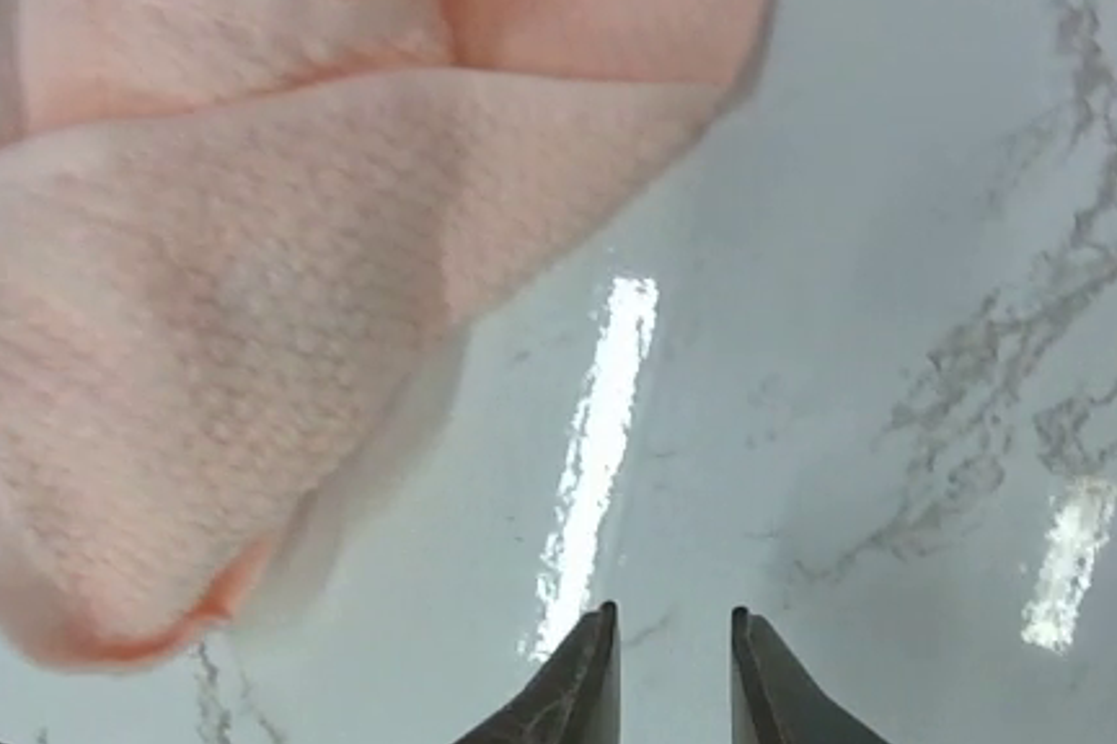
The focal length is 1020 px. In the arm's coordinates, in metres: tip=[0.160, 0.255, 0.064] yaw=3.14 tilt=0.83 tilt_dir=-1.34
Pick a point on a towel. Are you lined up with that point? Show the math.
Towel: pixel (215, 140)
Where the gripper would land if lowered straight down: (741, 588)
Gap right in the image ≈ -0.081 m
Gap up in the image ≈ 0.081 m
Image right, in the arm's axes = (cos(yaw), sin(yaw)) = (cos(3.14), sin(3.14)) = (-1.000, 0.002)
Image up, in the arm's axes = (-sin(yaw), cos(yaw)) = (-0.002, -1.000)
Move = gap right × image right + gap up × image up = -0.081 × (-1.000, 0.002) + 0.081 × (-0.002, -1.000) = (0.081, -0.081) m
Target = tip + move = (0.160, 0.255) + (0.081, -0.081) = (0.241, 0.174) m
Distance to move = √(0.081² + (-0.081)²) = 0.115 m
Lined up (within 0.02 m)? 0.115 ≥ 0.02, so no
